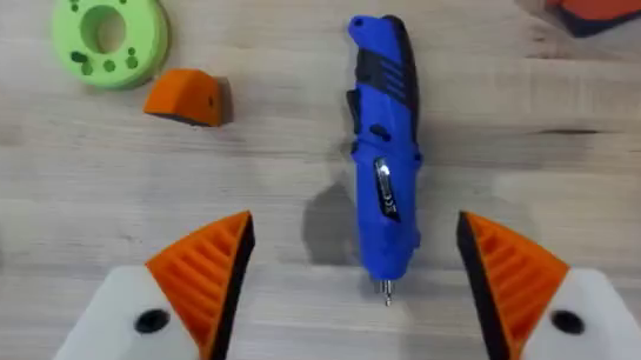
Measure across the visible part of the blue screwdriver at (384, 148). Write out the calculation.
True size ~ 5.0 cm
Edges: (352, 150), (418, 147)
Apparent size = sqrt((418 - 352)**2 + (150 - 147)**2) = 66 px
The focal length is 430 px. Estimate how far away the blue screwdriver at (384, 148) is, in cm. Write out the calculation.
Distance = focal length * true size / apparent size = 430 * 5.0 / 66 = 32.6 cm
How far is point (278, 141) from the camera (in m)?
0.364
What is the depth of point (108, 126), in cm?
36.7
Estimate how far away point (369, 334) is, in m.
0.377
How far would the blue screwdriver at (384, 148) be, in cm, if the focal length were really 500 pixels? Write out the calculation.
Distance = focal length * true size / apparent size = 500 * 5.0 / 66 = 37.9 cm
